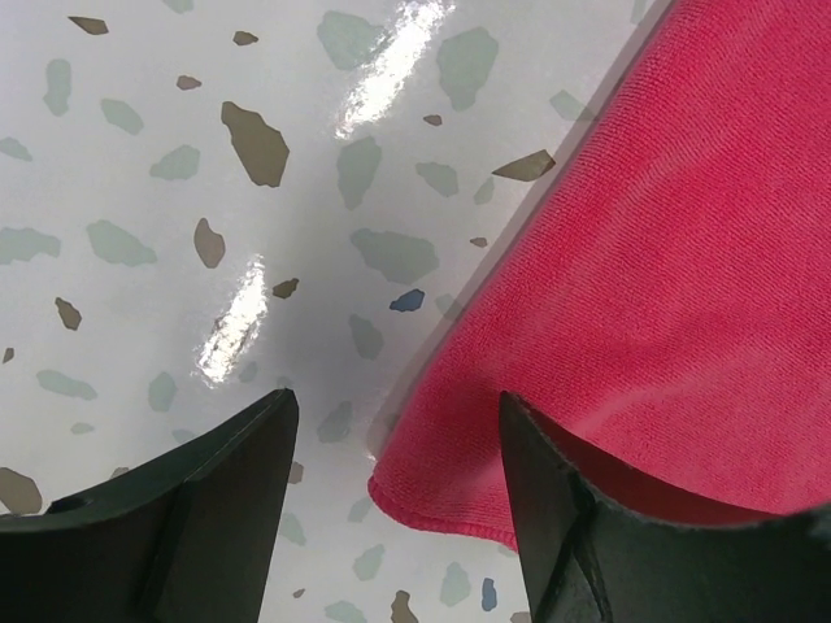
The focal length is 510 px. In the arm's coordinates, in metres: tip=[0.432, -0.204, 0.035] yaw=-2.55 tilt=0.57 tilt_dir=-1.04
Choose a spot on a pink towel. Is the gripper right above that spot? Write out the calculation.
Pink towel: pixel (656, 312)
Spot straight below the gripper: (395, 374)
Gap right in the picture ~ 0.082 m
Gap up in the picture ~ 0.022 m
Picture right, in the arm's axes = (cos(yaw), sin(yaw)) = (cos(-2.55), sin(-2.55)) = (-0.830, -0.558)
Picture up, in the arm's axes = (-sin(yaw), cos(yaw)) = (0.558, -0.830)
Move = gap right * picture right + gap up * picture up = 0.082 * (-0.830, -0.558) + 0.022 * (0.558, -0.830) = (-0.056, -0.064) m
Goal = tip + move = (0.432, -0.204) + (-0.056, -0.064) = (0.376, -0.268) m
Length of the move = sqrt((-0.056)**2 + (-0.064)**2) = 0.085 m
Lined up (within 0.02 m)? 0.085 >= 0.02, so no
